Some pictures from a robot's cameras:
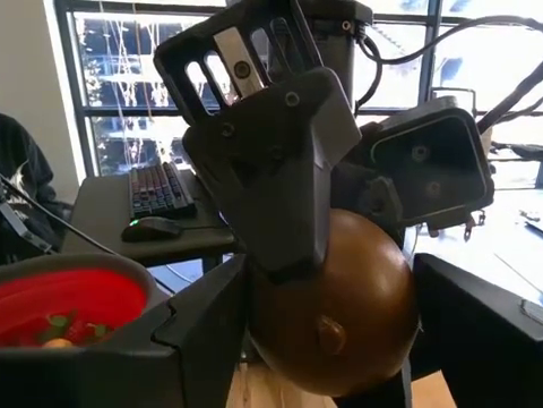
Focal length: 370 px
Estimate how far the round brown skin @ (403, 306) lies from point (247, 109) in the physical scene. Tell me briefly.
0.08 m or so.
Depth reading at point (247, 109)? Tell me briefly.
Around 0.12 m.
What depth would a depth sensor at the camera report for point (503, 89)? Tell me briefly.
Close to 3.33 m.
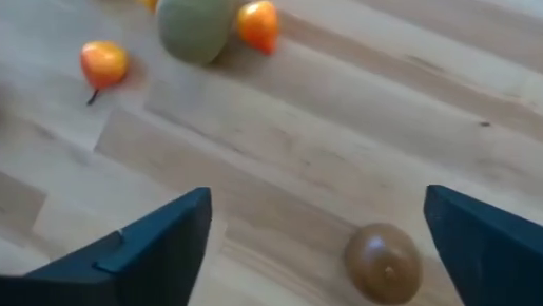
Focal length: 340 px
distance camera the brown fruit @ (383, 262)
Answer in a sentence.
Its depth is about 0.20 m.
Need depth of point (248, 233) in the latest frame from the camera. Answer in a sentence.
The camera is 0.24 m from point (248, 233) in the latest frame.
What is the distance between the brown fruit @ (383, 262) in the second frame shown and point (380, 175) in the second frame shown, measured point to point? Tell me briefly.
roughly 0.06 m
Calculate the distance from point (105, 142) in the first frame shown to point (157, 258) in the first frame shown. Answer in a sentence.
It's about 3.03 m.
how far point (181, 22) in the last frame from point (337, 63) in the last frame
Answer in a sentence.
It's about 0.11 m.
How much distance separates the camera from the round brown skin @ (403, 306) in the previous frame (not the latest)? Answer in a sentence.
It's roughly 0.09 m from the lens.
